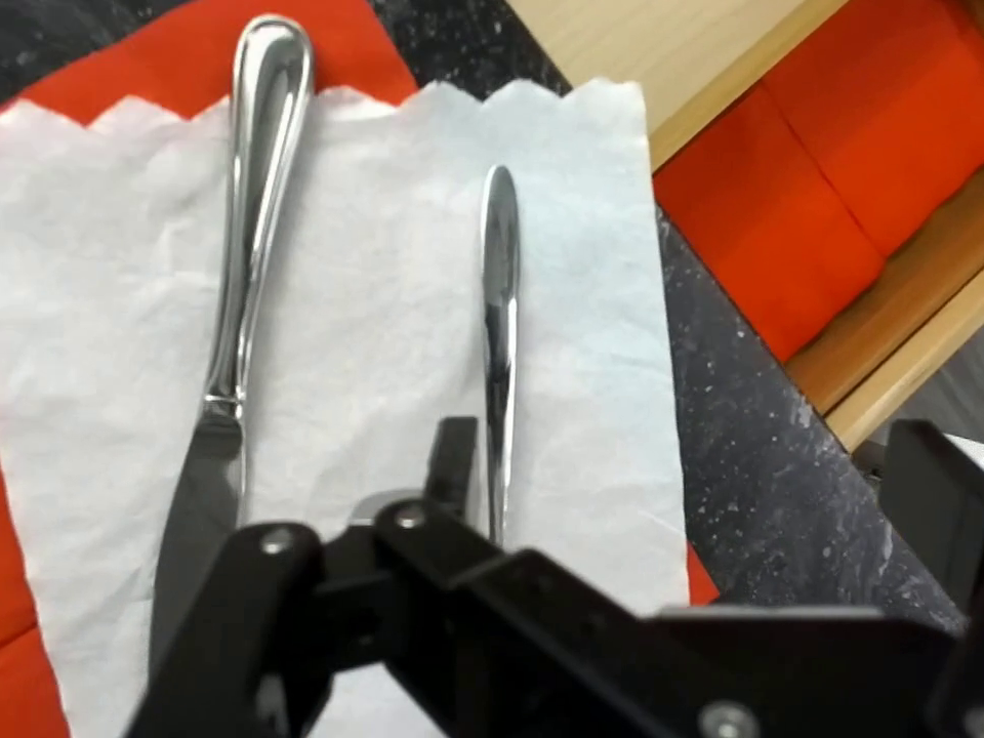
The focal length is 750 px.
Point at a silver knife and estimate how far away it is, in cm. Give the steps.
Pixel: (500, 221)
Endpoints: (499, 166), (506, 509)
Size in pixels = √((506 − 499)² + (509 − 166)²) = 343 px
Physical size ≈ 11.0 cm
Depth = focal length × physical size ÷ size in pixels = 750 × 11.0 ÷ 343 = 24.1 cm
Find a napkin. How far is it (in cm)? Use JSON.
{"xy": [85, 206], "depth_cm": 20.8}
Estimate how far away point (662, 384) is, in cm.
25.3
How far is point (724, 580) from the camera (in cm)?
26.8
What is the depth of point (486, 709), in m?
0.099
